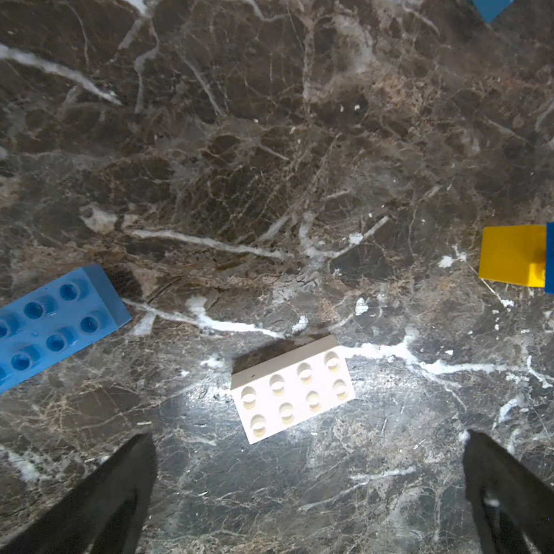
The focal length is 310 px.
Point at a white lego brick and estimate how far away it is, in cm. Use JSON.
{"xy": [301, 383], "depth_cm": 17.0}
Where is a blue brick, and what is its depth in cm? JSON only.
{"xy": [70, 312], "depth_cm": 14.4}
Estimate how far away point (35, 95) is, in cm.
14.7
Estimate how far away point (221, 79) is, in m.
0.163
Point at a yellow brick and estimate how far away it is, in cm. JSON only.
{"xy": [513, 247], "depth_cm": 18.0}
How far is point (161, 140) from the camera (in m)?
0.160
